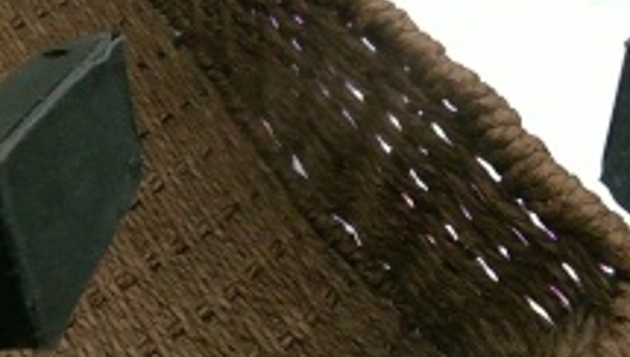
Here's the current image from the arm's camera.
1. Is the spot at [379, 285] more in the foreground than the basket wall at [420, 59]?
no
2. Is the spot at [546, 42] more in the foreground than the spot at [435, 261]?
no
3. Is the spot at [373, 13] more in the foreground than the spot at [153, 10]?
yes
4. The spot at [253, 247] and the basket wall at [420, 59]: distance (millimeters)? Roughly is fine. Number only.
119
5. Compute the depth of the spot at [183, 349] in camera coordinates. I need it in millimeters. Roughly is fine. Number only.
219
